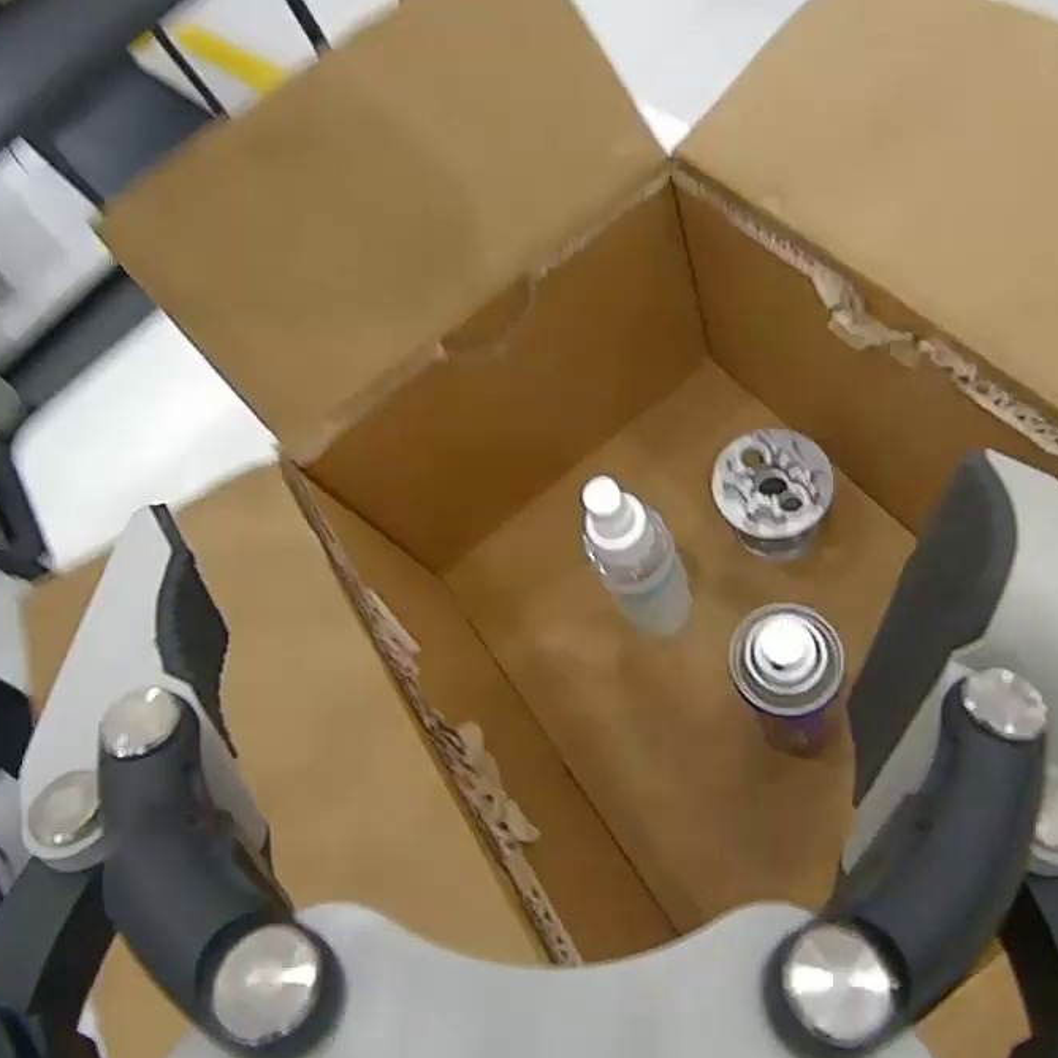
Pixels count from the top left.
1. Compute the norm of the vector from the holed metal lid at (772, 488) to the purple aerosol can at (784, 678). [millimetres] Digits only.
118
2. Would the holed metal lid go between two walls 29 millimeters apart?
no
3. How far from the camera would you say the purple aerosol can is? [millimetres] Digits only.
286
